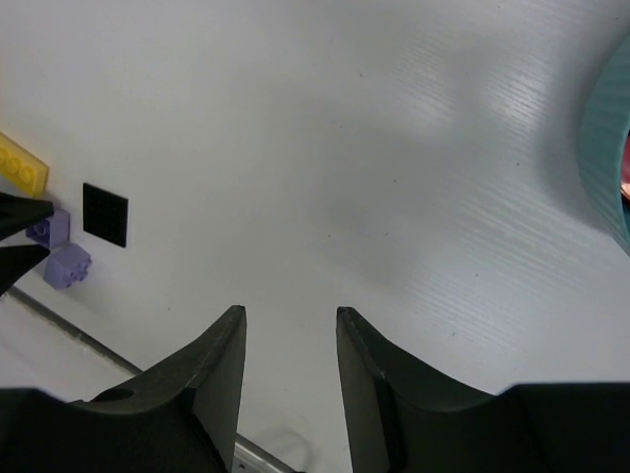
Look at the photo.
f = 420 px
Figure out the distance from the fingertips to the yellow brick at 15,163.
36 cm

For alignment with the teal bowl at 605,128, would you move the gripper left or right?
right

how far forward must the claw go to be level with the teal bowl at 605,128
8 cm

